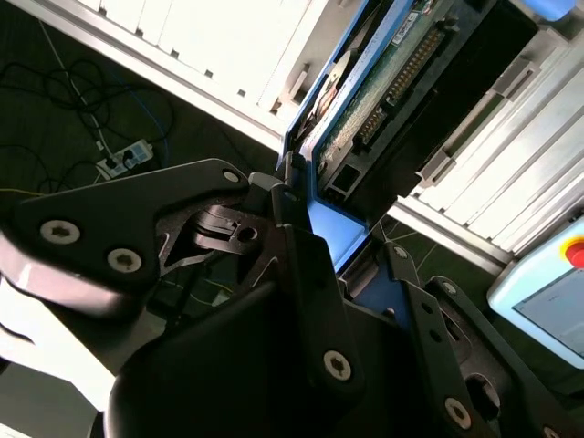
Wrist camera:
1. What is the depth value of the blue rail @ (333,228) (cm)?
~13.5 cm
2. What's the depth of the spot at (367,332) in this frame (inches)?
~3.5 in
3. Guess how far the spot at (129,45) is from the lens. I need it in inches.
~14.6 in
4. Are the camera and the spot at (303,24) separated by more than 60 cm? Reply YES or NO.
NO
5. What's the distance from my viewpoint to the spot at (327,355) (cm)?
~6.8 cm
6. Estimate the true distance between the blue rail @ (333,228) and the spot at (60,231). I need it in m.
~0.090 m
